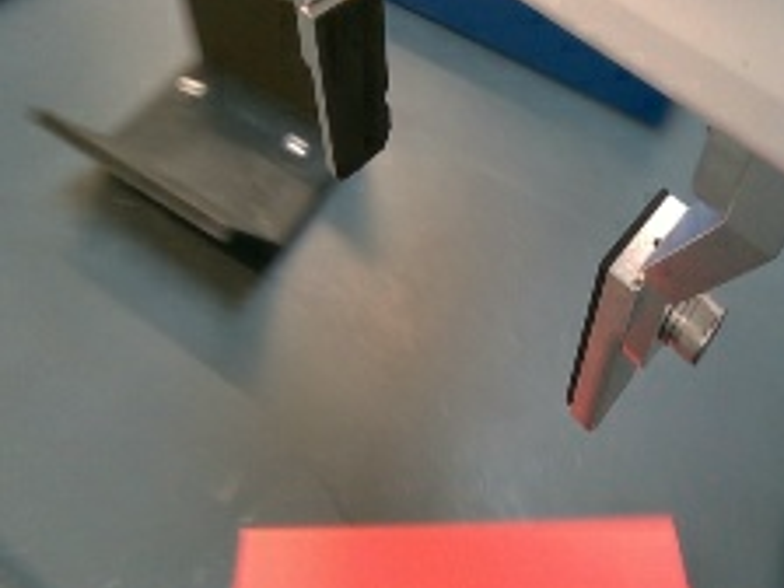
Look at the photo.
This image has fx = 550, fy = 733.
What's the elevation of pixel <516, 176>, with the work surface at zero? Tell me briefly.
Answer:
Its height is 0mm.
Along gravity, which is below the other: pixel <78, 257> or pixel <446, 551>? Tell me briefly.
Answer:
It's pixel <78, 257>.
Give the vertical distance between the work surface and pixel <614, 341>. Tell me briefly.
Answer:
It's 111mm up.
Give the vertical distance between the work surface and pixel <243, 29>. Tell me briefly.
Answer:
It's 34mm up.
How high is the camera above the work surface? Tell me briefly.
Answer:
It's 204mm up.
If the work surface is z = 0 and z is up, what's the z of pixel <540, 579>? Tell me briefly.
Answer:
Its height is 25mm.
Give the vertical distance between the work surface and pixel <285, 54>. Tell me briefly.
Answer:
It's 33mm up.
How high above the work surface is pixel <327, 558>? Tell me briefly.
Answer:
Its height is 25mm.
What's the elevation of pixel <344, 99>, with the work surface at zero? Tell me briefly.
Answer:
Its height is 113mm.
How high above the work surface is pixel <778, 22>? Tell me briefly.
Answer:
Its height is 174mm.
